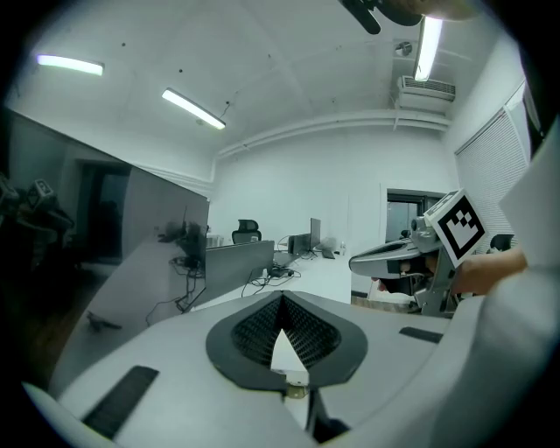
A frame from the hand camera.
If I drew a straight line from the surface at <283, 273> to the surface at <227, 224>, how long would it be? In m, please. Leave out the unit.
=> 2.91
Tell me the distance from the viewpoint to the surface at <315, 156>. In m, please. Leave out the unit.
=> 2.30
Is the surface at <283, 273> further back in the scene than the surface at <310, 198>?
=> no
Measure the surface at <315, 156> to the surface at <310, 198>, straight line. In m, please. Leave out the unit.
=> 0.84
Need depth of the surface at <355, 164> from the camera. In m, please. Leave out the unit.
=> 1.96
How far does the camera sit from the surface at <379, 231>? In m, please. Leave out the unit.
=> 1.79
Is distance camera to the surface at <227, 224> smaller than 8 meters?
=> yes
